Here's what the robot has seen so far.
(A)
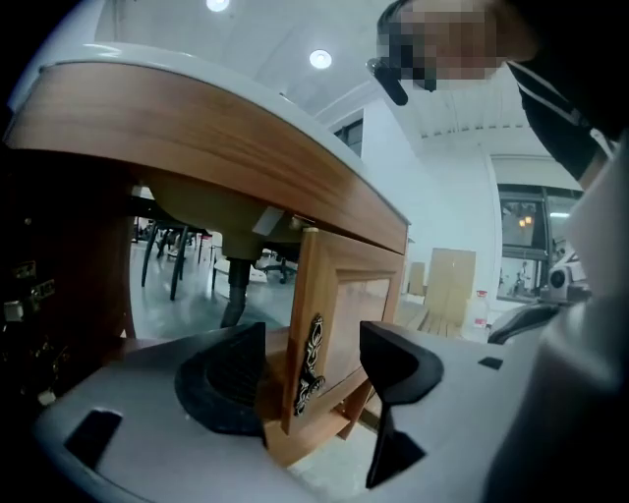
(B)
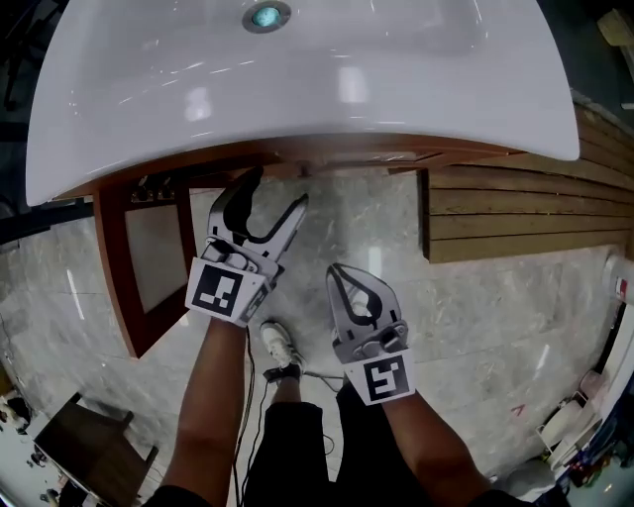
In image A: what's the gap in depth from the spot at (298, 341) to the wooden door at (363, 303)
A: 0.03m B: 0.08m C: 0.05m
B
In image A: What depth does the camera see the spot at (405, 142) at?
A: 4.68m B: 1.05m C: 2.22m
C
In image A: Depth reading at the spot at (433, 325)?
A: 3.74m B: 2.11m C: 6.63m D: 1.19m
D
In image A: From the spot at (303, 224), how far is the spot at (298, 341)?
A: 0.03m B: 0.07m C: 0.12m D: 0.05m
C
